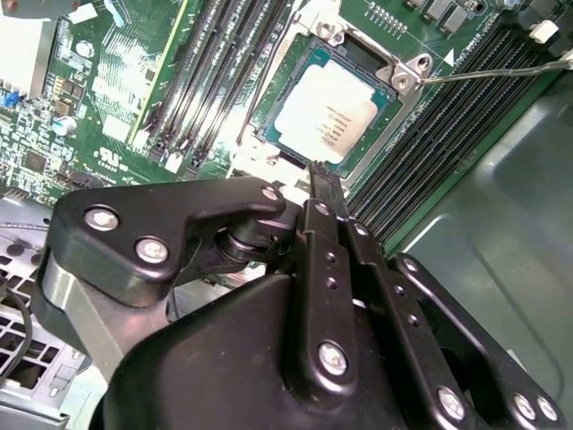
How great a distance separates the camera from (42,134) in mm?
199

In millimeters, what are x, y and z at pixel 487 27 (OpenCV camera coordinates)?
(96, -88, 166)

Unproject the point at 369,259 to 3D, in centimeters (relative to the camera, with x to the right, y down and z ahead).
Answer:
(2.7, 1.5, 11.3)

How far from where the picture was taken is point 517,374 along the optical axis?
9.2 centimetres

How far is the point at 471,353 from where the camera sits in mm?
98

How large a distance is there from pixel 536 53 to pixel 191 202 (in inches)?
6.99

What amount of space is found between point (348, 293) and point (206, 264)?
0.05 metres

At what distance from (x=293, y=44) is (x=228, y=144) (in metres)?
0.06

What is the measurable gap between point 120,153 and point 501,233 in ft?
0.68

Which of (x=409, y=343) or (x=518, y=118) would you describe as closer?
(x=409, y=343)

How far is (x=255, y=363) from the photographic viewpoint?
0.07 metres

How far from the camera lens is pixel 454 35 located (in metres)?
0.17

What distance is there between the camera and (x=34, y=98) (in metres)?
0.18

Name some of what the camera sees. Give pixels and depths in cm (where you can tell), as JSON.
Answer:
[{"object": "cpu", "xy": [328, 111], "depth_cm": 18.2}, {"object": "thin locking lever", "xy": [487, 72]}]

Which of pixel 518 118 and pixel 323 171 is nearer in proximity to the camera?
pixel 323 171

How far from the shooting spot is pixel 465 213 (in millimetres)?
195

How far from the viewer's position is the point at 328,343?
68mm

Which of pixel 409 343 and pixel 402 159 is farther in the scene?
pixel 402 159
